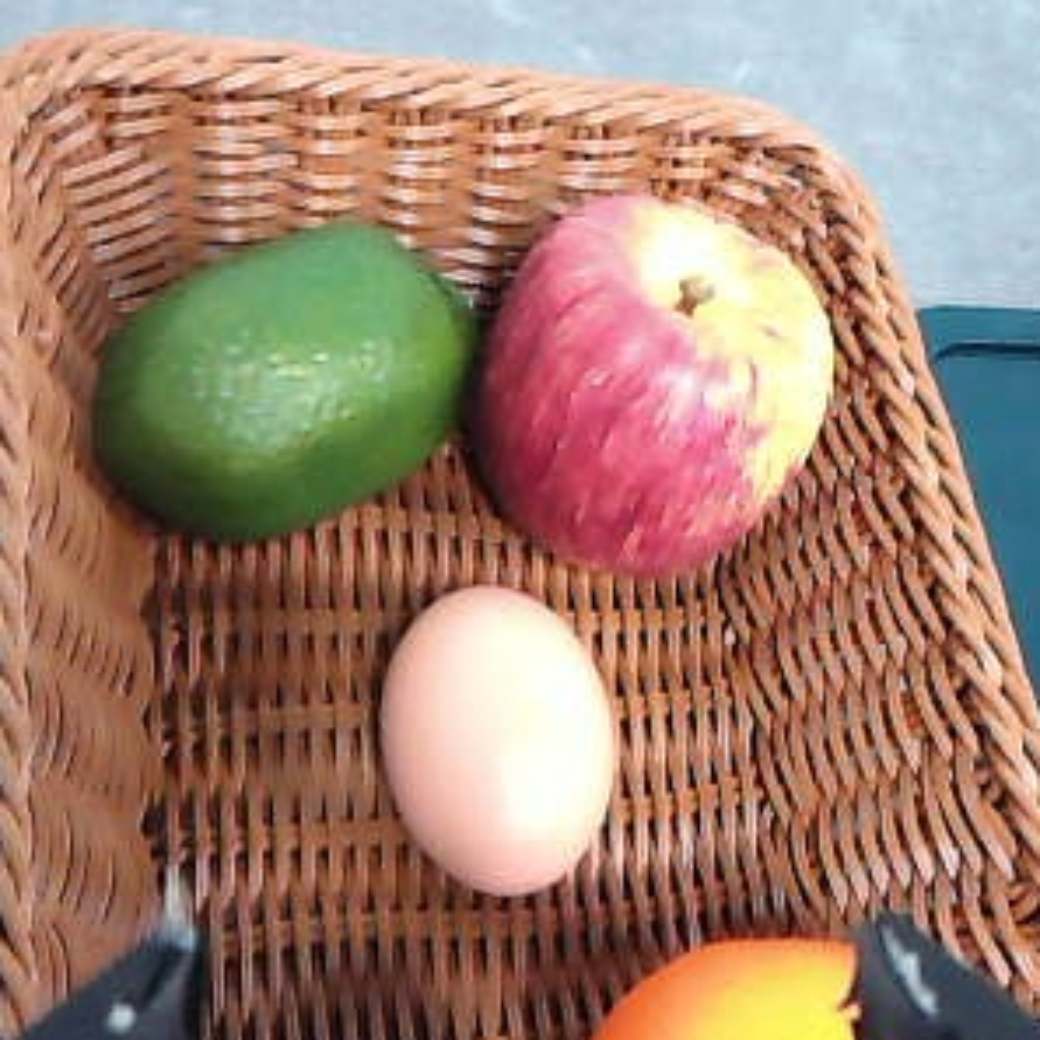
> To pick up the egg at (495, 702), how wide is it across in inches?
1.7 inches
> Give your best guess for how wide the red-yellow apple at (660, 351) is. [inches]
2.6 inches
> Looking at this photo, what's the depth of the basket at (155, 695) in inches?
12.3 inches
